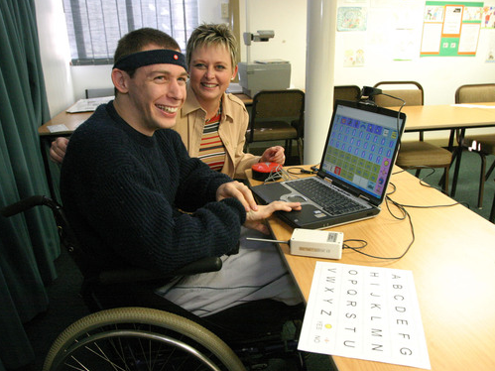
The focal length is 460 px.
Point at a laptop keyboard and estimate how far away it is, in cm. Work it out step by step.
Pixel: (324, 196)
Opposite edges: (289, 182), (358, 209)
Apparent size = sqrt((358 - 289)^2 + (209 - 182)^2) = 74 px
True size ≈ 21.1 cm
Distance = focal length * true size / apparent size = 460 * 21.1 / 74 = 131.2 cm
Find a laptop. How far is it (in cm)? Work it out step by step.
Pixel: (344, 170)
Opposite edges: (291, 225), (398, 112)
Apparent size = sqrt((398 - 291)^2 + (225 - 112)^2) = 156 px
True size ≈ 43.4 cm
Distance = focal length * true size / apparent size = 460 * 43.4 / 156 = 128.0 cm
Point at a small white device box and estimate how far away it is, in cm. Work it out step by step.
Pixel: (316, 243)
Opposite edges: (289, 242), (342, 245)
Apparent size = sqrt((342 - 289)^2 + (245 - 242)^2) = 53 px
True size ≈ 12.4 cm
Distance = focal length * true size / apparent size = 460 * 12.4 / 53 = 107.6 cm
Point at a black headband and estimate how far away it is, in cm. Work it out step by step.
Pixel: (151, 59)
Opposite edges: (113, 64), (184, 56)
Apparent size = sqrt((184 - 113)^2 + (64 - 56)^2) = 71 px
True size ≈ 17.1 cm
Distance = focal length * true size / apparent size = 460 * 17.1 / 71 = 110.8 cm
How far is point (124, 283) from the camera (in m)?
1.046
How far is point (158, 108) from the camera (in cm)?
116.0
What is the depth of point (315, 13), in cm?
181.7
